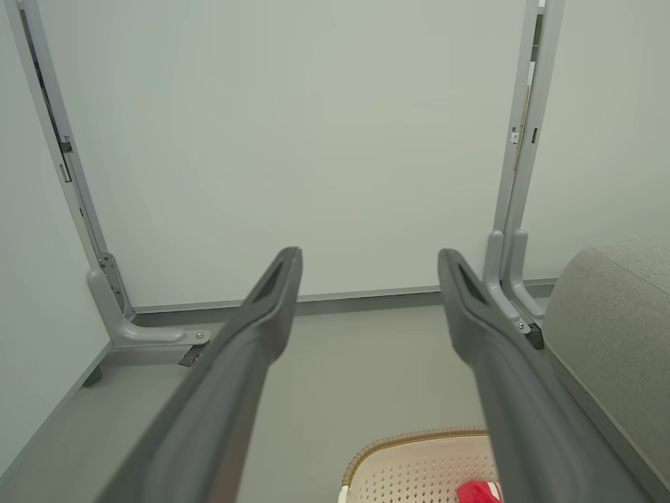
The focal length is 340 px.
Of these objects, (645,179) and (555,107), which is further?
(645,179)

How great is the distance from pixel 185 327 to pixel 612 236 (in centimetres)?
118.9

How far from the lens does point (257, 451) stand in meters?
0.606

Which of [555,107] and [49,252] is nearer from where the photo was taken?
[49,252]

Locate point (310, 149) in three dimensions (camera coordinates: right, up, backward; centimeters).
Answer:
(-5.1, 22.2, -74.6)

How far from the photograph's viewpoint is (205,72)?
0.667 meters

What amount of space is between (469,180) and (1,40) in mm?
887

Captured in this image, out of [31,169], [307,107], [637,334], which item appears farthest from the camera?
[307,107]

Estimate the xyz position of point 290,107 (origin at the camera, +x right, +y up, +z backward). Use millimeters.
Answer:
(-91, 299, -705)

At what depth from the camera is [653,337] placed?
42.6 cm

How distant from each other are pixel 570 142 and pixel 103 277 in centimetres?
108.3

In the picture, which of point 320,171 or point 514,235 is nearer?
point 320,171

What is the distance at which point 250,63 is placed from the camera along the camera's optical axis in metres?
0.665

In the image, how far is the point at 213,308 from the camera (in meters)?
0.906

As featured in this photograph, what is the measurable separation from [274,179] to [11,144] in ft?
1.429

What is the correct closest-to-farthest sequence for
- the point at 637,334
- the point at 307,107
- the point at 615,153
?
the point at 637,334 < the point at 307,107 < the point at 615,153

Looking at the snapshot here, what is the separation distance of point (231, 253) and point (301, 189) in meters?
0.231

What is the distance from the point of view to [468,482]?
486 mm

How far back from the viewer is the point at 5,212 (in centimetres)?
52.6

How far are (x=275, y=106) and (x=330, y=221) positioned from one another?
0.278 m

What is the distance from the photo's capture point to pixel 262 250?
0.842 meters

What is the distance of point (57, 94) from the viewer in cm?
66.2

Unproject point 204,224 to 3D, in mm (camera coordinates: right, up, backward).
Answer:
(-298, 62, -804)
